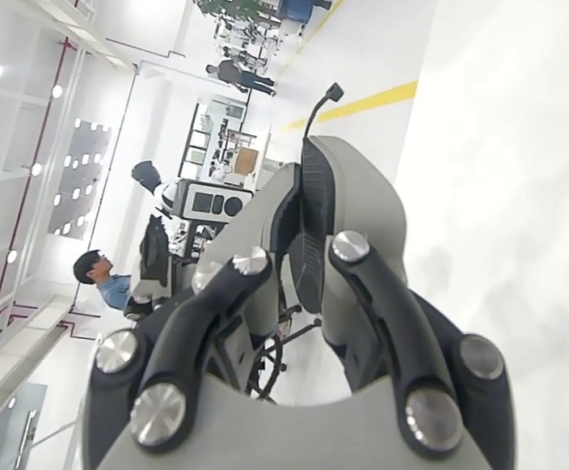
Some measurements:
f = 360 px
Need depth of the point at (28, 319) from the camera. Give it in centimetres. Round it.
It's roughly 722 cm from the lens.
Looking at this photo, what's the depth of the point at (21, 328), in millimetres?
7031 mm, roughly.
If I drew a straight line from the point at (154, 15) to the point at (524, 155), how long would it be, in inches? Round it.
I get 300 in.
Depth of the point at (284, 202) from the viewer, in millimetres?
About 113 mm.
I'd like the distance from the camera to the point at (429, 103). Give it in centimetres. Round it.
That's 48 cm.
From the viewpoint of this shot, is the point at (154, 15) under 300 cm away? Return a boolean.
False
